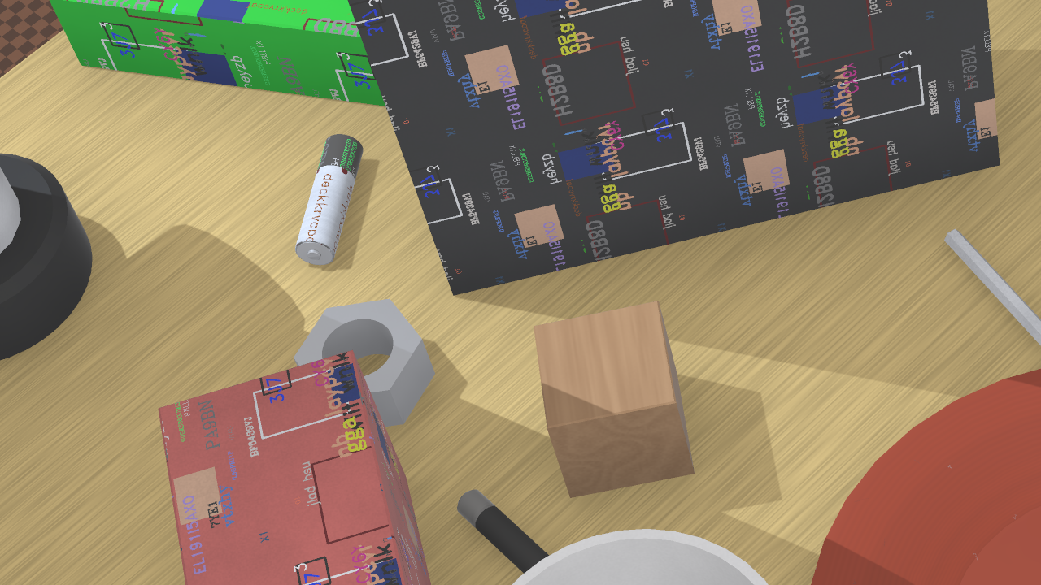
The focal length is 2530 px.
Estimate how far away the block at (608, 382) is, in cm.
81.9
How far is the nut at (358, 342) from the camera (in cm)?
86.3
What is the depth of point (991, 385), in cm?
79.7
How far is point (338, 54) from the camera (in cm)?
92.7
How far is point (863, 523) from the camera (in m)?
0.78
